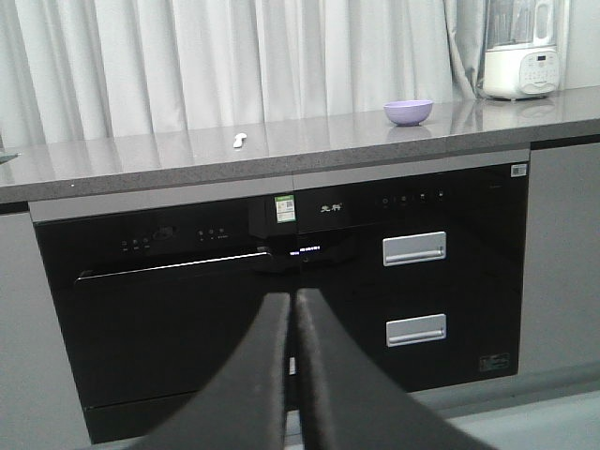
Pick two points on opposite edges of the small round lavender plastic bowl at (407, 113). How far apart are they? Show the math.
Physical size: about 11.2 cm
Opposite edges: (387, 114), (430, 112)
Size in the image = sqrt((430 - 387)^2 + (114 - 112)^2) = 43 px
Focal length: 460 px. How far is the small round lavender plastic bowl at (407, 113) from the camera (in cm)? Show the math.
Depth = focal length * physical size / size in the image = 460 * 11.2 / 43 = 119.8 cm
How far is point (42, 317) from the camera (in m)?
1.086
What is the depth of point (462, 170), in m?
1.131
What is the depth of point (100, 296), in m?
1.091
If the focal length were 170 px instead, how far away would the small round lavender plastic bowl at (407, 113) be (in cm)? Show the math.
Depth = focal length * physical size / size in the image = 170 * 11.2 / 43 = 44.3 cm
